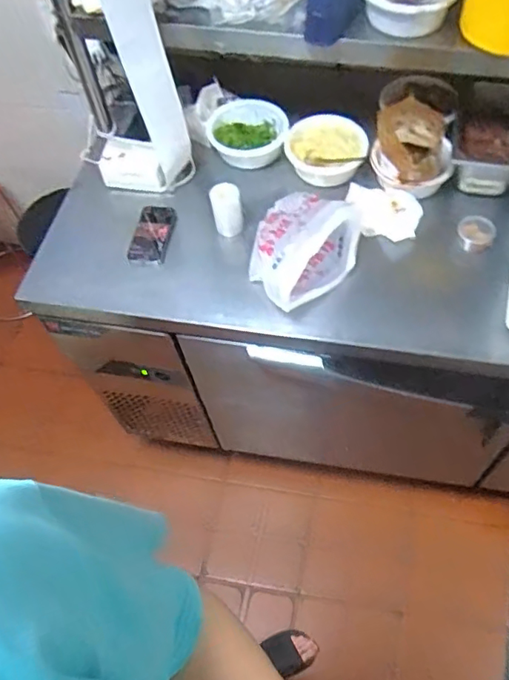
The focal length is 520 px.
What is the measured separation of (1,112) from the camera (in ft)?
6.611

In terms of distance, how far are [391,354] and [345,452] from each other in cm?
40.0

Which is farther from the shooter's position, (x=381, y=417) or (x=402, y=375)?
(x=381, y=417)

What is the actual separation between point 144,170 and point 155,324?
1.212ft

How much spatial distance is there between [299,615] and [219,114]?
1.287 m

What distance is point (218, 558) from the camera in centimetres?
149.1

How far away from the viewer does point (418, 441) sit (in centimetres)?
111.1

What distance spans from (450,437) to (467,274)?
13.42 inches

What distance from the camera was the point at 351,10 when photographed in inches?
41.10

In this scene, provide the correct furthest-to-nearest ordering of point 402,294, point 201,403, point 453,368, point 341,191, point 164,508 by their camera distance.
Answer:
point 164,508
point 201,403
point 341,191
point 402,294
point 453,368

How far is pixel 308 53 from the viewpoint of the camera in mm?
1076

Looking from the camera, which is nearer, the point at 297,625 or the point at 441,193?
the point at 441,193

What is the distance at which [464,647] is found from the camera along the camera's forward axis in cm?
125.6

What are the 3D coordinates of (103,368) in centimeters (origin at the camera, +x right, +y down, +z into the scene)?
(-34.2, 7.6, 124.9)

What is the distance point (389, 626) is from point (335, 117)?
4.181 ft

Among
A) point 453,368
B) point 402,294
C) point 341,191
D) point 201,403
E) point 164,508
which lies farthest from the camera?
point 164,508

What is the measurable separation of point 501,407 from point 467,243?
0.326m

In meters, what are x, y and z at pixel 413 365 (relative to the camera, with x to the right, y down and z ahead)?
(0.296, 0.050, 0.938)

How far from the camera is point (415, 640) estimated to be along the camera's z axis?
127.2 centimetres

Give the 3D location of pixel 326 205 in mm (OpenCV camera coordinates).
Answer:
(133, -229, 965)

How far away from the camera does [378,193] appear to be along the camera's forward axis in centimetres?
112.5

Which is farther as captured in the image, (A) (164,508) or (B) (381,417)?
(A) (164,508)

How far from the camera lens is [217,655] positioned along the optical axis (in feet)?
1.305
